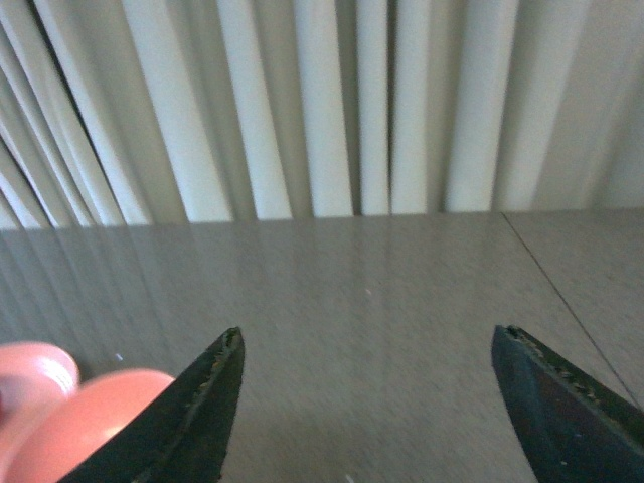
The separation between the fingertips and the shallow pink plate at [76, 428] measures 365 millimetres.
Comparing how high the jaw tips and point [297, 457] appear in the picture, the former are higher.
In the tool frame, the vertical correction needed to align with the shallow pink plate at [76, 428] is 246 millimetres down.
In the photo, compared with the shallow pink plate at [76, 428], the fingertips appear higher.
